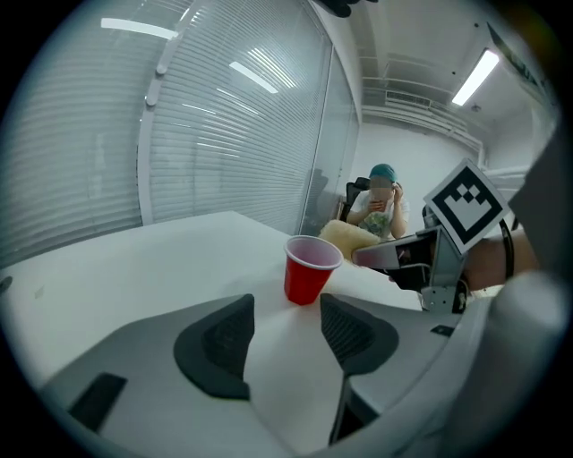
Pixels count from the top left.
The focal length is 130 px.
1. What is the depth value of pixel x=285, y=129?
Approx. 25.2 inches
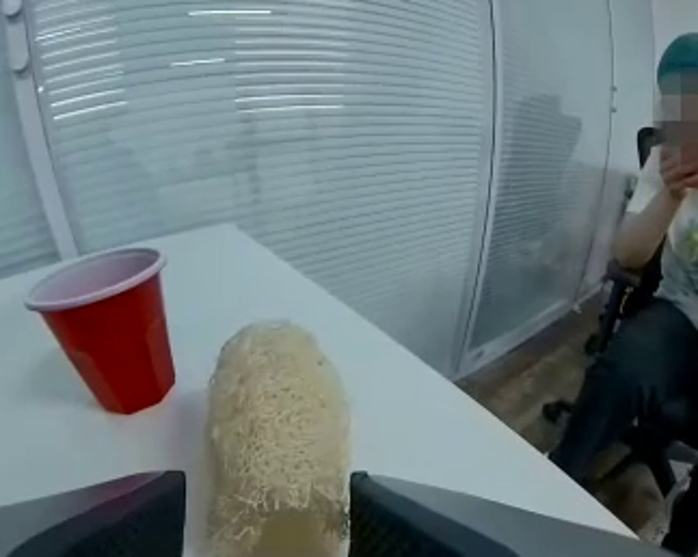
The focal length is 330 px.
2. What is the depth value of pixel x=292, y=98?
Approx. 22.3 inches
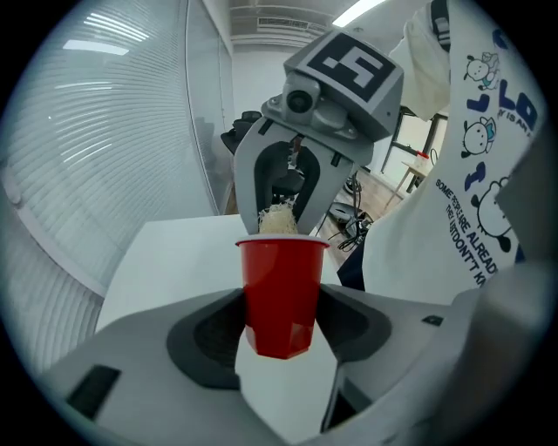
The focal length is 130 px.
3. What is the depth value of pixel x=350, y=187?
Approx. 84.8 inches
